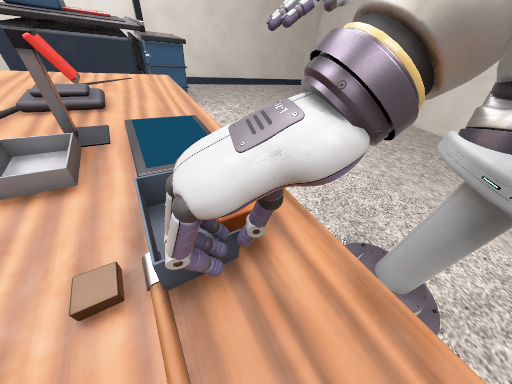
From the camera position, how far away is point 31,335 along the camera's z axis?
16.5 cm

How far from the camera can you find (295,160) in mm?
91

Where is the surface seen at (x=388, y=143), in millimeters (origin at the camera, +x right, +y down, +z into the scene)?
(1953, -715, 2752)

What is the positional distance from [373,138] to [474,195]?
31.40 inches

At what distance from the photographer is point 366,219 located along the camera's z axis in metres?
1.466

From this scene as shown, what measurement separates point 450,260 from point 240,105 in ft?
10.749

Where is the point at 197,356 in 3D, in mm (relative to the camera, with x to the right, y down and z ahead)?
(-52, 147, 167)

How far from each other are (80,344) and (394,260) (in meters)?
1.068

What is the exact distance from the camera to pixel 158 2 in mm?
3047

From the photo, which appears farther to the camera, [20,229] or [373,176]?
[373,176]

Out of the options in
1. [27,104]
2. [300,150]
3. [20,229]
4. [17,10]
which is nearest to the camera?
[300,150]

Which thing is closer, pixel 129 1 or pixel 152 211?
pixel 152 211

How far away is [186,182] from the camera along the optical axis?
103 millimetres

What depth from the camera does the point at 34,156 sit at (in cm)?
34.6

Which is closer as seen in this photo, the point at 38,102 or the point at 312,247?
the point at 312,247

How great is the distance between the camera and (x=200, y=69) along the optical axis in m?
3.923

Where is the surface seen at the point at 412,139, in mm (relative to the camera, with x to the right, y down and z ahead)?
(2525, -847, 3013)

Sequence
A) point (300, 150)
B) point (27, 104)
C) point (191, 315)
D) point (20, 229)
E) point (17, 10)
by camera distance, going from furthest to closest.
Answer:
point (17, 10)
point (27, 104)
point (20, 229)
point (191, 315)
point (300, 150)

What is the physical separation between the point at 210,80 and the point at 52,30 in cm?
345.4

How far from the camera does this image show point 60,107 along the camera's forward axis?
0.363 meters

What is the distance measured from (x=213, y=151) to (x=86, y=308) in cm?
19.4

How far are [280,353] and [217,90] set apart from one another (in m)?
4.368

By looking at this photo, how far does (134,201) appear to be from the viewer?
295 mm
